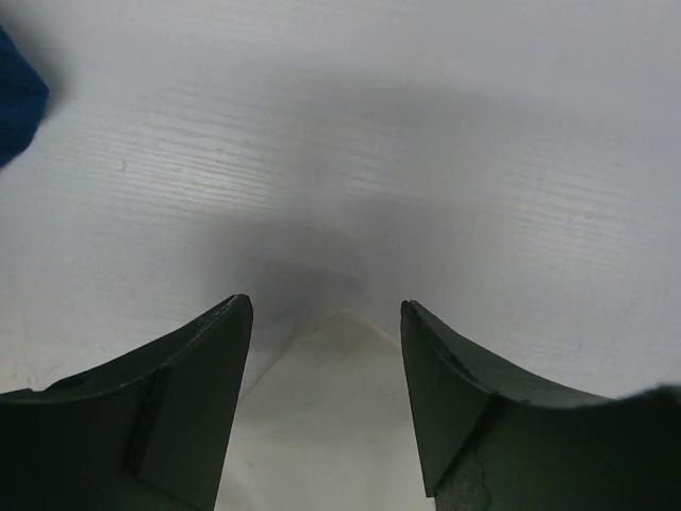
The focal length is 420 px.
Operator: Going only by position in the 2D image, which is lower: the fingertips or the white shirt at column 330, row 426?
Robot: the white shirt at column 330, row 426
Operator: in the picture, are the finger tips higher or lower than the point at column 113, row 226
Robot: lower
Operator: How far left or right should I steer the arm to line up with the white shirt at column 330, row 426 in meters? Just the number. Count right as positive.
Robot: 0.002
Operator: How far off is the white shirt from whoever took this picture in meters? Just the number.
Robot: 0.178
